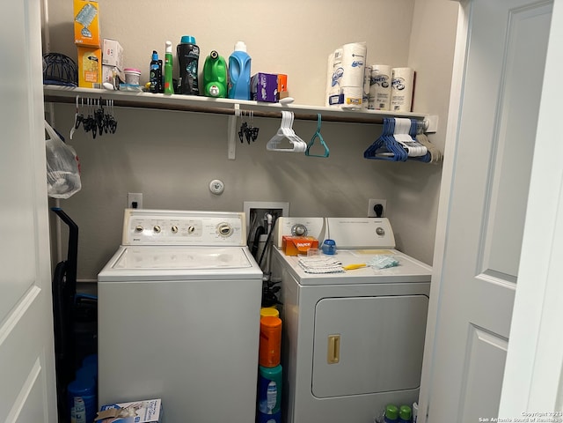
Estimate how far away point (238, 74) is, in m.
2.01
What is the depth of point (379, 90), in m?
2.22
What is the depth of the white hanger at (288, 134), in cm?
202.1
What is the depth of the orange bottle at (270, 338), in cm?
185.6
